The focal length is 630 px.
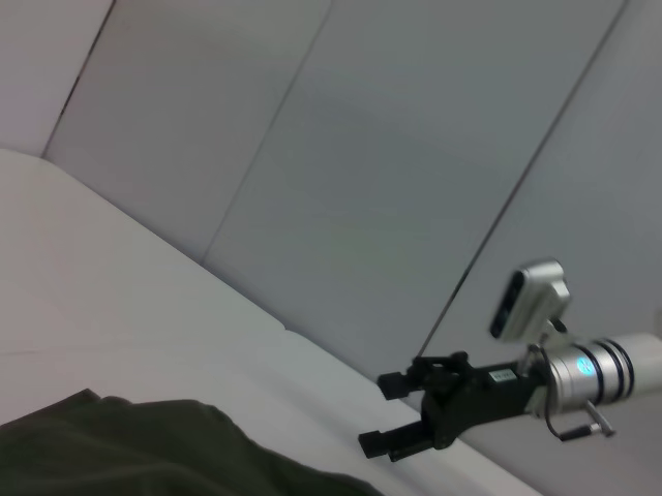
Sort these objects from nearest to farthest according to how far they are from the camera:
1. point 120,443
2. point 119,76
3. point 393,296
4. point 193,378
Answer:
point 120,443
point 193,378
point 393,296
point 119,76

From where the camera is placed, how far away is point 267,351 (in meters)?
0.808

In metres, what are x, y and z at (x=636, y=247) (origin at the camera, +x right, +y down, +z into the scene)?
(0.386, -0.006, 0.786)

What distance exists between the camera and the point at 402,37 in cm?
92.3

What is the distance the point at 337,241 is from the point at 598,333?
376 millimetres

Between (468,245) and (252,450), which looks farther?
(468,245)

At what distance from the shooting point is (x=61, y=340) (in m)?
0.562

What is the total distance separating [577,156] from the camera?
32.15 inches

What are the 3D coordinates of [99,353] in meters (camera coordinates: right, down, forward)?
(-0.203, 0.092, 0.576)

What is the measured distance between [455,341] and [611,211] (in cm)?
26.1

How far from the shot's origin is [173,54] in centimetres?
108.1

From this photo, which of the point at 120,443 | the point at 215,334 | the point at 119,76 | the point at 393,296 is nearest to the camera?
the point at 120,443

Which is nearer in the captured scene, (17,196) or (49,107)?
(17,196)

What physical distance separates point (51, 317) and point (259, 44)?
1.973 feet

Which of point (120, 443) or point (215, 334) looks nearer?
point (120, 443)

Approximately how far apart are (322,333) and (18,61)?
2.191ft

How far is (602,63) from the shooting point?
2.652ft

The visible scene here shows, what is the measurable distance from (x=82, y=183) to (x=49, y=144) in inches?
4.17

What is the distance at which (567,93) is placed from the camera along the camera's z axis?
2.702 ft

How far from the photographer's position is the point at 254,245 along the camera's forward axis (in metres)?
1.007

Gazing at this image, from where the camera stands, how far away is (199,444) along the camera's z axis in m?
0.508

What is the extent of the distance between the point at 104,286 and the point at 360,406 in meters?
0.341

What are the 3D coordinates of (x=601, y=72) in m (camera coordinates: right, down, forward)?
(0.352, -0.228, 0.808)
